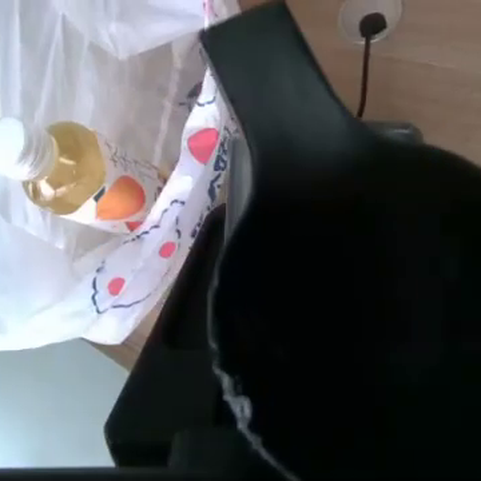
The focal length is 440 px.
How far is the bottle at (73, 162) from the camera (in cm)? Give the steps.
Physical span ≈ 6.5 cm
Edges: (46, 209), (92, 130)
Span in the image = √((92 − 46)² + (209 − 130)²) = 91 px
Distance = focal length × physical span ÷ span in the image = 440 × 6.5 ÷ 91 = 31.4 cm
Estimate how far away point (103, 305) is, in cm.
31.3
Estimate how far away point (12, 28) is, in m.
0.32
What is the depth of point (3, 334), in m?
0.32
